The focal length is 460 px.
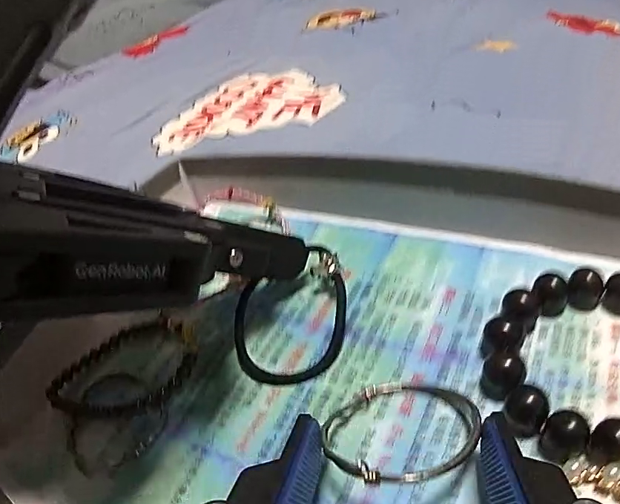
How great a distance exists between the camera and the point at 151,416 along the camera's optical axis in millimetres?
158

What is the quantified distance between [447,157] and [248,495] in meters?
0.22

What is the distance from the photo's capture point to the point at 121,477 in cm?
14.0

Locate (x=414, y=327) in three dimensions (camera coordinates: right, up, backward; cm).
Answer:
(3.9, -2.8, -16.4)

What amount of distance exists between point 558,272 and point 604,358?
0.04 metres

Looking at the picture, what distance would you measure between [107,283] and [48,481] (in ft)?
0.38

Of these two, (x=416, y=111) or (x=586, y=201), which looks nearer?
(x=586, y=201)

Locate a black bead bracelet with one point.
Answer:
(607, 353)

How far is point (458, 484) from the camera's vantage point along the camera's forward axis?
114 mm

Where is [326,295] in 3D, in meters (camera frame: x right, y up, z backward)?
(0.007, -0.018, -0.187)

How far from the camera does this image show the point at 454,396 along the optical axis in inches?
5.39

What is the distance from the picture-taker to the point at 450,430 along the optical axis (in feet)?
0.42

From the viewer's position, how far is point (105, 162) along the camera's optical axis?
363 mm

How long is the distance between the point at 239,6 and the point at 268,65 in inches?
15.88

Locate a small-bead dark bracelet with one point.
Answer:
(121, 379)

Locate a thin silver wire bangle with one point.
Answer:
[400, 435]

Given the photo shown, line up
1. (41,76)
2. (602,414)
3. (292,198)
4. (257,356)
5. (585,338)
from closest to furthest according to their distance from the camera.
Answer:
(602,414) → (585,338) → (257,356) → (292,198) → (41,76)

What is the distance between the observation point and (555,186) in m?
0.16

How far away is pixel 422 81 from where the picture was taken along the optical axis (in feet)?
1.18

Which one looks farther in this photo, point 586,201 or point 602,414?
point 586,201

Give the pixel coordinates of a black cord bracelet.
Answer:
(292, 335)
